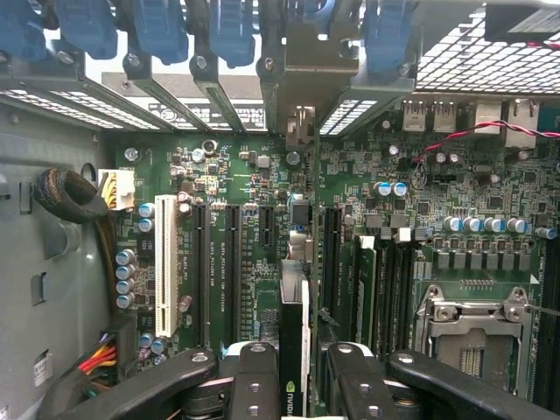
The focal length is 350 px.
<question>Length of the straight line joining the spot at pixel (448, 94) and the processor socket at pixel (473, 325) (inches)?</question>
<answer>About 5.6 in.</answer>
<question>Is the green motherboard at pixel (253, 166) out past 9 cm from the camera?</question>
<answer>Yes.</answer>
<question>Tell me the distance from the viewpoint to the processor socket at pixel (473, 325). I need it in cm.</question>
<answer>Close to 21.8 cm.</answer>
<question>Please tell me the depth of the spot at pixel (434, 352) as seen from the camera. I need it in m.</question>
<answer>Depth: 0.221 m.</answer>
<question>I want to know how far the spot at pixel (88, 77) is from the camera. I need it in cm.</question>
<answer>The spot at pixel (88, 77) sits about 10.8 cm away.</answer>
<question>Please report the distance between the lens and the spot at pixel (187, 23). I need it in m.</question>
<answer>Estimated at 0.094 m.</answer>
